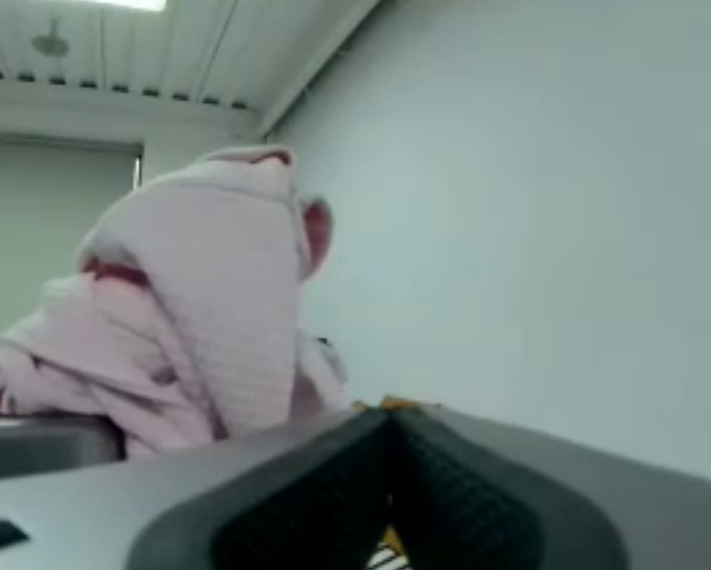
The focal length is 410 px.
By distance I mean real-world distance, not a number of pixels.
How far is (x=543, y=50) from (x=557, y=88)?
0.503ft

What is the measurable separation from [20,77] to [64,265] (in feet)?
4.61

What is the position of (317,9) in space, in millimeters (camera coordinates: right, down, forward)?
(-250, -1551, 2008)

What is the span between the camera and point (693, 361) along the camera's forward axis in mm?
843

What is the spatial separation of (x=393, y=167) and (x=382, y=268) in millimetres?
477

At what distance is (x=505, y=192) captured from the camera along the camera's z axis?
1.31 meters

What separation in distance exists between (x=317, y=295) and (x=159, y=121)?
1.86m

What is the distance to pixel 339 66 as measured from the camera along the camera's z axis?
7.394 feet

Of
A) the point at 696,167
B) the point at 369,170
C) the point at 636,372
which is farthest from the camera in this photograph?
the point at 369,170

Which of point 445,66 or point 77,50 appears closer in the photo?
point 445,66

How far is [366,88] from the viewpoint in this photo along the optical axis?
2.02m

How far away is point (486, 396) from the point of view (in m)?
1.43

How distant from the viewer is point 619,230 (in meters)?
0.99

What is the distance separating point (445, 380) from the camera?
1602 mm

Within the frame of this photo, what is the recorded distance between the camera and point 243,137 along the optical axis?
10.490 feet

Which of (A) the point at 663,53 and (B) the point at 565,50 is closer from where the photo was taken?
(A) the point at 663,53

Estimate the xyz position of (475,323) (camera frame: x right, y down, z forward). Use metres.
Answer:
(0.429, 0.147, 1.466)

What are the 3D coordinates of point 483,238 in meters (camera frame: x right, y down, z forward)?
(0.454, -0.156, 1.413)

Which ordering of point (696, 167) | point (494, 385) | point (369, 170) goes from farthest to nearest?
point (369, 170)
point (494, 385)
point (696, 167)

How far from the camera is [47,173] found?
103.02 inches

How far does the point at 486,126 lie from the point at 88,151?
289.6cm

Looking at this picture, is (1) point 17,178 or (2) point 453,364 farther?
(1) point 17,178

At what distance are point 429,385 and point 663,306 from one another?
977mm
